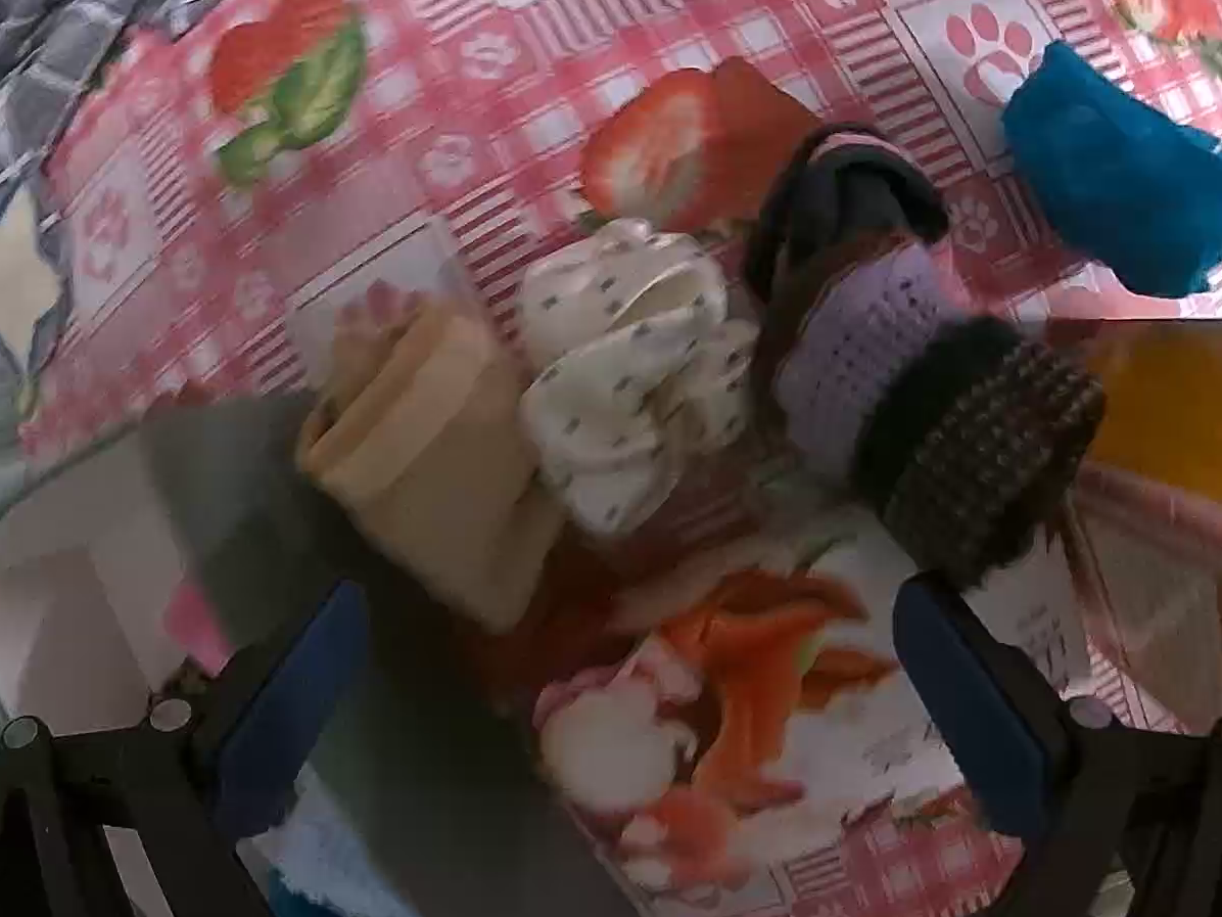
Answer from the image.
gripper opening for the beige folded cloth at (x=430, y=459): 5.3 centimeters.
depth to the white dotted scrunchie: 13.0 centimeters.
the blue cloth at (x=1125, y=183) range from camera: 12.5 centimeters.
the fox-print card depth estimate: 12.9 centimeters.
